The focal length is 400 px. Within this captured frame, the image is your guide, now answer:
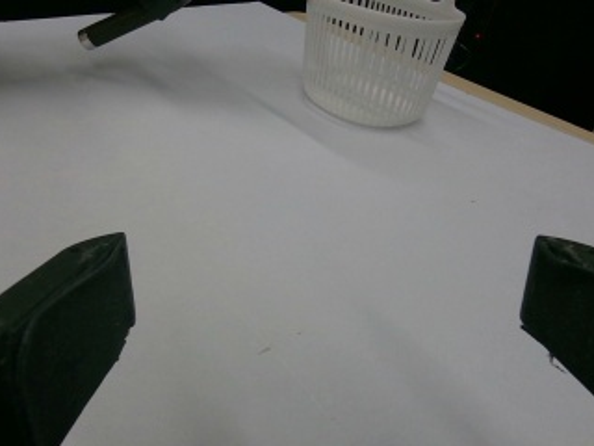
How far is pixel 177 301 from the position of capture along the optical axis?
200 mm

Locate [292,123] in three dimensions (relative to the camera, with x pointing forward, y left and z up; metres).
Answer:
(0.358, 0.004, 0.088)

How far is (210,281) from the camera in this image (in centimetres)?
21.3

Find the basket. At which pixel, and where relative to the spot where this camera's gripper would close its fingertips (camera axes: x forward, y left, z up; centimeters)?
(383, 54), offset (20.8, -6.1, 14.2)

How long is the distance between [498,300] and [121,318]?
0.686 feet

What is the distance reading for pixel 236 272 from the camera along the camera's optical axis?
0.722 ft

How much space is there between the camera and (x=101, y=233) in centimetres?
22.9

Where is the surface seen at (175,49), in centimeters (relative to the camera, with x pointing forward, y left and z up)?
(46.5, 14.1, 20.2)

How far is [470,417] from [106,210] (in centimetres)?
22.4

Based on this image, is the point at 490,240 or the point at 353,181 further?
the point at 353,181

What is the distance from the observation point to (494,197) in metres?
0.300

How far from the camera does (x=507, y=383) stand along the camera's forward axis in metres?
0.186

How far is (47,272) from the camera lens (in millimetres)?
65

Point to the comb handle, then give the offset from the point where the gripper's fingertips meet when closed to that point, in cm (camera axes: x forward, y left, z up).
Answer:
(123, 23), offset (25.0, 16.5, 19.0)

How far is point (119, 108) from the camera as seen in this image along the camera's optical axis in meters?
0.346

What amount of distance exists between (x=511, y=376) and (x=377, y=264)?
3.37 inches

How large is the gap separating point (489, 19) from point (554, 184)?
1.542 m

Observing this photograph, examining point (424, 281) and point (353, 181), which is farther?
point (353, 181)

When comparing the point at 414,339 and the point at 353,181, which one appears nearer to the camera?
the point at 414,339
